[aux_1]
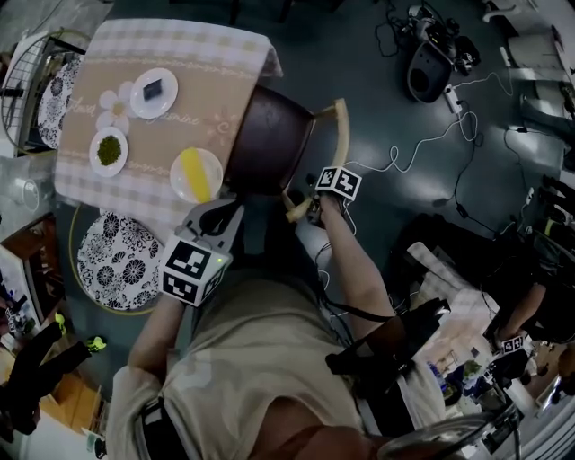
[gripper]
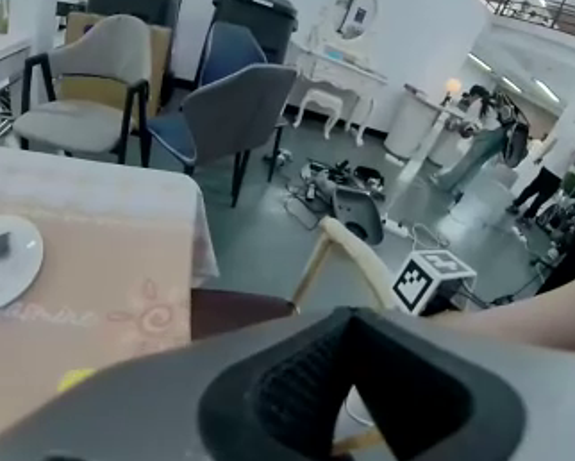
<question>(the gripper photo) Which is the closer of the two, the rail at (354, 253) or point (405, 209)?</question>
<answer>It's the rail at (354, 253).</answer>
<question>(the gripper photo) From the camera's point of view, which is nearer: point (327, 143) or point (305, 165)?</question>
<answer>Point (305, 165) is nearer the lens.</answer>
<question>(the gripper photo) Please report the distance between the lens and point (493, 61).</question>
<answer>3.55 m from the camera.</answer>
